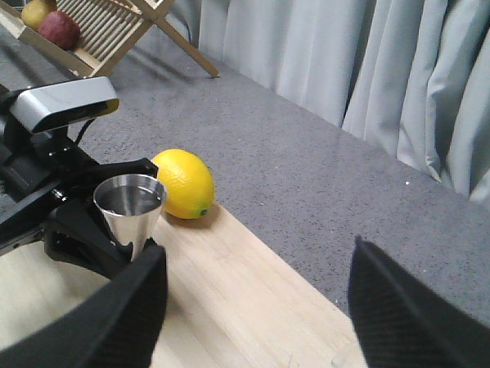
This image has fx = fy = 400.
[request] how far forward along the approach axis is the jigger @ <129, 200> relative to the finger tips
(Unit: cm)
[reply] 16.1 centimeters
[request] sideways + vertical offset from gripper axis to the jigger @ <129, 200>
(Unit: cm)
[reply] left by 9.4 centimeters, down by 5.4 centimeters
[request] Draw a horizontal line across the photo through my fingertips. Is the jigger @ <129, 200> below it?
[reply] no
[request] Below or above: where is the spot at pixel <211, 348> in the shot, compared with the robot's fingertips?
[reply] below
